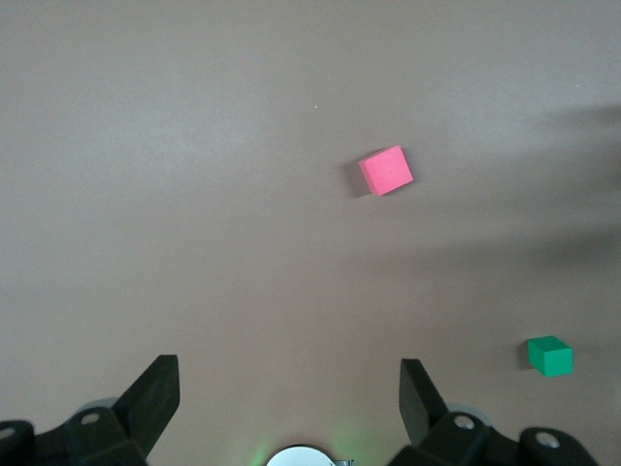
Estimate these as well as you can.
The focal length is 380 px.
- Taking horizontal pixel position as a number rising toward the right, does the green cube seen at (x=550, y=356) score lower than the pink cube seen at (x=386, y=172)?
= no
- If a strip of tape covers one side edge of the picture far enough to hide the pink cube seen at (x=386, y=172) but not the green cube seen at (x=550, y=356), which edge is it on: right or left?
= left
